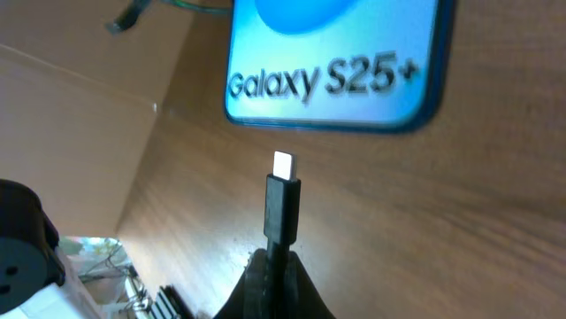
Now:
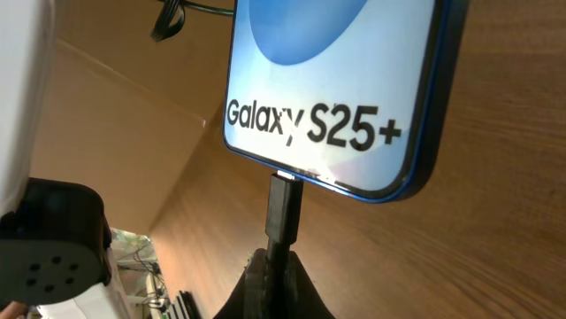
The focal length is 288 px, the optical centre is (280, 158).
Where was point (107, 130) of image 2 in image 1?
[42, 129]
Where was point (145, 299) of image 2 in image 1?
[128, 304]
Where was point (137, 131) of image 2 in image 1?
[80, 126]
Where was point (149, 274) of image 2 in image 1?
[126, 278]
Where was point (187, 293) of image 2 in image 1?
[169, 287]
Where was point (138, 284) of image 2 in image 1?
[117, 291]
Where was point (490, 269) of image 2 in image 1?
[477, 197]
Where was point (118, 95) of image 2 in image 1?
[48, 86]
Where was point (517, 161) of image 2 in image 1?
[490, 85]
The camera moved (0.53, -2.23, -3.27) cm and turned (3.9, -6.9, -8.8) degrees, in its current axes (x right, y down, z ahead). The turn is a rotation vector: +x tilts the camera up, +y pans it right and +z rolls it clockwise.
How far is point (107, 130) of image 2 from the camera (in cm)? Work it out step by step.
Same point in image 1: (42, 129)
Lens distortion: small
Without the rotation = (42, 129) rotated by (-3.9, 6.9, 8.8) degrees = (102, 120)
Disparity in y = 120 - 130 = -10 px
Pixels from centre = 120 - 158 = -38 px
Depth = (focal length × move down - pixels from centre × move ahead) / disparity = (288 × (-2.23) - (-38) × (-3.27)) / (-10) = (-642.24 - 124.26) / (-10) = -766.5 / (-10) = 76.7 cm
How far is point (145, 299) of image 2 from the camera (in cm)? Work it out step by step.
Same point in image 1: (128, 304)
Lens distortion: small
Without the rotation = (128, 304) rotated by (-3.9, 6.9, 8.8) degrees = (145, 298)
Disparity in y = 298 - 299 = -1 px, too small to triangulate
Estimated depth ≈ 219.3 cm
